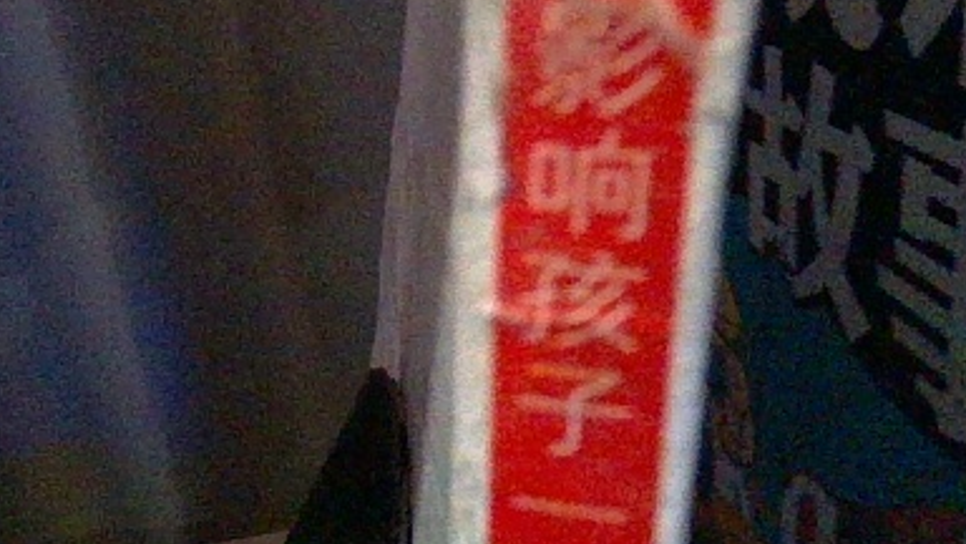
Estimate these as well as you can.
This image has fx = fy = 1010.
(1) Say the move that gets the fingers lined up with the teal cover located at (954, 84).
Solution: 60 mm right and 24 mm up
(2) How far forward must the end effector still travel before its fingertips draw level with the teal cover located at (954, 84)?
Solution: 28 mm
